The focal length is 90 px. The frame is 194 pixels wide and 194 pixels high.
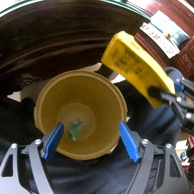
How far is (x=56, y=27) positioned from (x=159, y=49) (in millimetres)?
742

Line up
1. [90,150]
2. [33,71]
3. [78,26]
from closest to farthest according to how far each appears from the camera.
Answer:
[78,26], [33,71], [90,150]

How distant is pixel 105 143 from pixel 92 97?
0.24 m

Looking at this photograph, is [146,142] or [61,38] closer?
[146,142]

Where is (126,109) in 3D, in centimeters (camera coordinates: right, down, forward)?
(10.3, 4.3, 30.7)

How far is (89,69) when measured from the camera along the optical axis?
63.2 cm

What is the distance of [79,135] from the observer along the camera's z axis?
18.04 inches

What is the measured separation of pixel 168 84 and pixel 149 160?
0.11 metres

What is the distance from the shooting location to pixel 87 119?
505 mm

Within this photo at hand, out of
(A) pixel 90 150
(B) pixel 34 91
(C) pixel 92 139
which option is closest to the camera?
(A) pixel 90 150

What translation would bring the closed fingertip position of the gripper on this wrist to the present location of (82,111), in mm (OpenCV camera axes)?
(-76, 45, 381)

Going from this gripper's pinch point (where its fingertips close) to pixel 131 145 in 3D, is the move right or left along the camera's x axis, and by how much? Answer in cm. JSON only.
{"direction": "right", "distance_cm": 4.2}

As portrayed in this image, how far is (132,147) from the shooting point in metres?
0.07

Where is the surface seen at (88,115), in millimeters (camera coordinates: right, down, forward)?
(-49, 103, 515)

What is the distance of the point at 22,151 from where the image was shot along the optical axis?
5.1 cm

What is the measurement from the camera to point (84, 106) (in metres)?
0.52

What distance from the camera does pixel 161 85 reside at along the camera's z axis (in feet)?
0.34

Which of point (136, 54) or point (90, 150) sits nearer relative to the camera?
point (136, 54)

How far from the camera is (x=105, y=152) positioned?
9.12 inches

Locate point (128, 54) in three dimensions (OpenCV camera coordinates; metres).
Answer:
(0.041, -0.054, 0.102)

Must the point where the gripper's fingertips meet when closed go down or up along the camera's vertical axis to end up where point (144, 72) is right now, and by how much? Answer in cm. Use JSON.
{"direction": "up", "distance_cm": 7.2}

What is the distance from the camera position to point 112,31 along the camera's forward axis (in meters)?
0.26

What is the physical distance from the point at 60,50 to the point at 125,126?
9.75 inches

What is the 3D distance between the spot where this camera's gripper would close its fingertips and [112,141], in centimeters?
17.2

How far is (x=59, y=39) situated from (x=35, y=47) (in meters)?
0.07

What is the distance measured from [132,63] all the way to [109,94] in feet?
0.82

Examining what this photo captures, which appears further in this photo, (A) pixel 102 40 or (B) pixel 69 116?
(B) pixel 69 116
